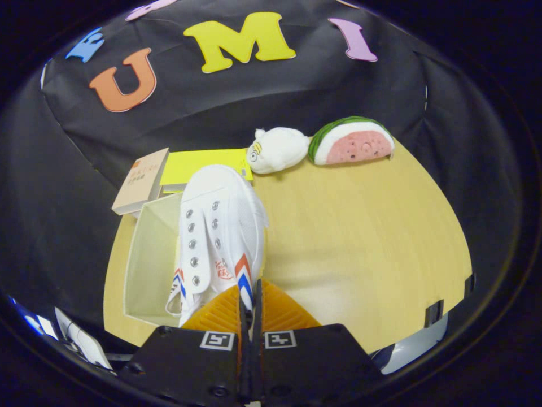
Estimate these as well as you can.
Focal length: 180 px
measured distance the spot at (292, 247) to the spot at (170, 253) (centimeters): 19.2
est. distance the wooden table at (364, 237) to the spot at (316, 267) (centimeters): 8.4
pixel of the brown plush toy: No brown plush toy visible
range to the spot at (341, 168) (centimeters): 31.8
